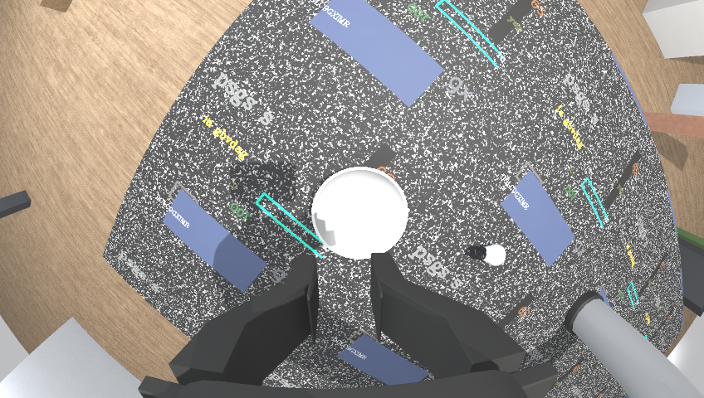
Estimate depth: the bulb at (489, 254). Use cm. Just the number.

32.3

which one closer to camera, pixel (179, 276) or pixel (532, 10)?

pixel (532, 10)

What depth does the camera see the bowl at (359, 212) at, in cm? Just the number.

32.8

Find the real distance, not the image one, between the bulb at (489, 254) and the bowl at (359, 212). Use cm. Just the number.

16.9

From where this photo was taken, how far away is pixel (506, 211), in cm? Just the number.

33.3

